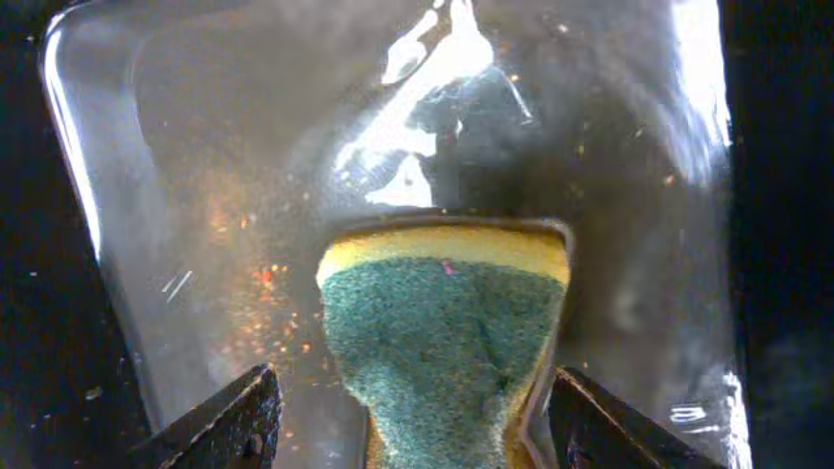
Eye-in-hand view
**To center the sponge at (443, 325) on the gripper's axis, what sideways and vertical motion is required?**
Right: 0.007 meters and up: 0.017 meters.

